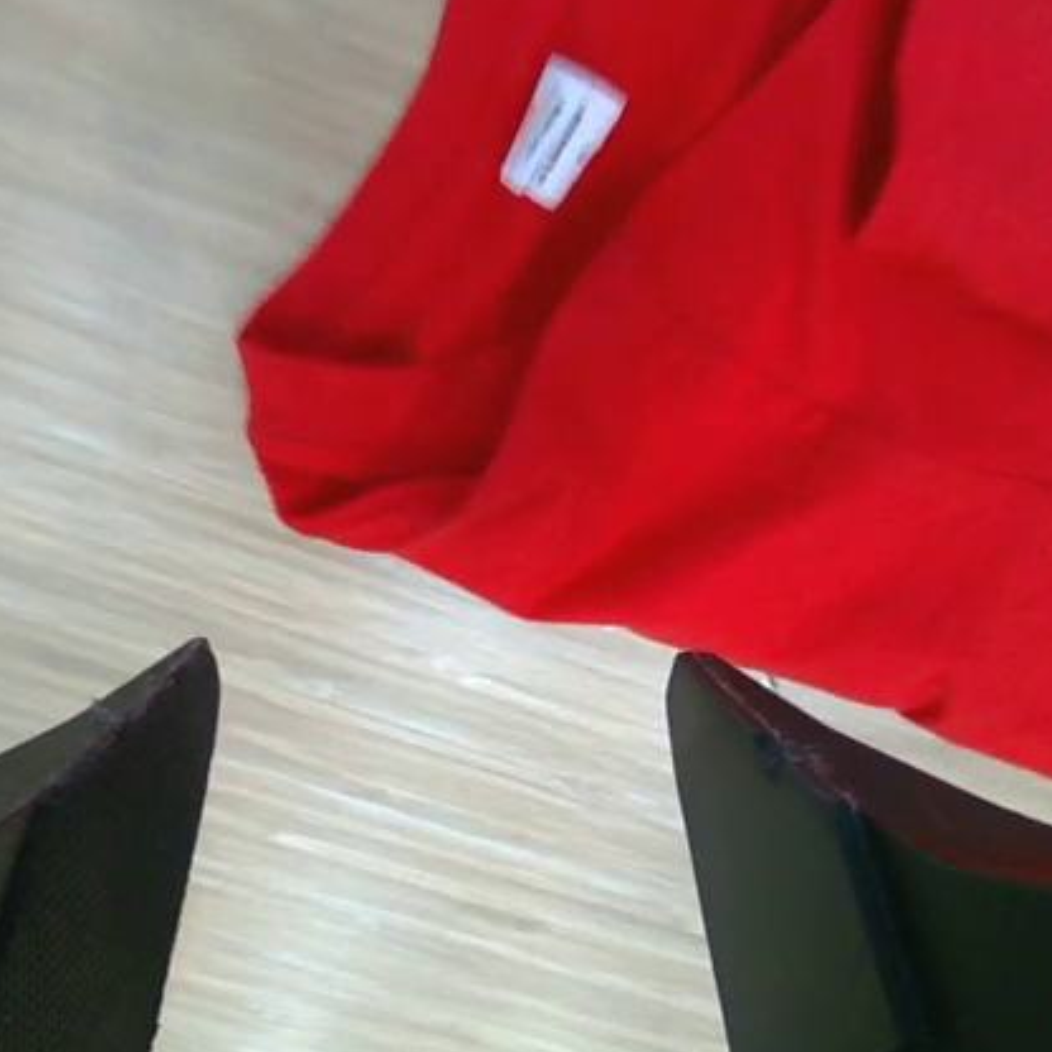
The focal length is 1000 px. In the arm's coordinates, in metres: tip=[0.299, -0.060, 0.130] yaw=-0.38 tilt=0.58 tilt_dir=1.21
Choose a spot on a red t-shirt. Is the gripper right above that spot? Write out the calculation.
Red t-shirt: at (820, 345)
Spot straight below the gripper: (457, 510)
Offset right in the picture: about 0.085 m
Offset up in the picture: about 0.040 m
Picture right, in the arm's axes = (cos(yaw), sin(yaw)) = (cos(-0.38), sin(-0.38)) = (0.929, -0.371)
Picture up, in the arm's axes = (-sin(yaw), cos(yaw)) = (0.371, 0.929)
Move = offset right * picture right + offset up * picture up = 0.085 * (0.929, -0.371) + 0.040 * (0.371, 0.929) = (0.094, 0.006) m
New position = tip + move = (0.299, -0.060) + (0.094, 0.006) = (0.393, -0.054) m
Length of the move = sqrt(0.094^2 + 0.006^2) = 0.094 m
Lined up (within 0.02 m)? 0.094 >= 0.02, so no
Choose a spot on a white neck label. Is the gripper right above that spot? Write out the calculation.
White neck label: at (575, 115)
Spot straight below the gripper: (457, 510)
Offset right in the picture: about 0.024 m
Offset up in the picture: about 0.087 m
Picture right, in the arm's axes = (cos(yaw), sin(yaw)) = (cos(-0.38), sin(-0.38)) = (0.929, -0.371)
Picture up, in the arm's axes = (-sin(yaw), cos(yaw)) = (0.371, 0.929)
Move = offset right * picture right + offset up * picture up = 0.024 * (0.929, -0.371) + 0.087 * (0.371, 0.929) = (0.055, 0.072) m
New position = tip + move = (0.299, -0.060) + (0.055, 0.072) = (0.354, 0.012) m
Length of the move = sqrt(0.055^2 + 0.072^2) = 0.091 m
Lined up (within 0.02 m)? 0.091 >= 0.02, so no
